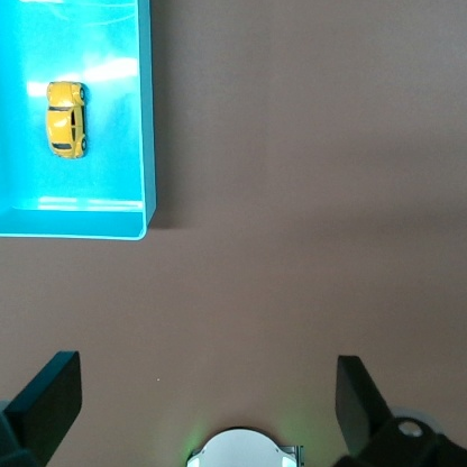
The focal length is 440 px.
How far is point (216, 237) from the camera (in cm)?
65.0
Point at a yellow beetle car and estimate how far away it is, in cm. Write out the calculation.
Location: (65, 115)
Edges: (66, 82), (66, 157)
Span in pixels = 157 - 82 = 75 px
True span ≈ 10.1 cm
Depth = focal length * true span / span in pixels = 440 * 10.1 / 75 = 59.3 cm
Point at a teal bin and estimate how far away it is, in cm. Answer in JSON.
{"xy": [20, 26], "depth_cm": 58.4}
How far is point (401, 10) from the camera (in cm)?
56.2
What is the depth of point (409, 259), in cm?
64.8
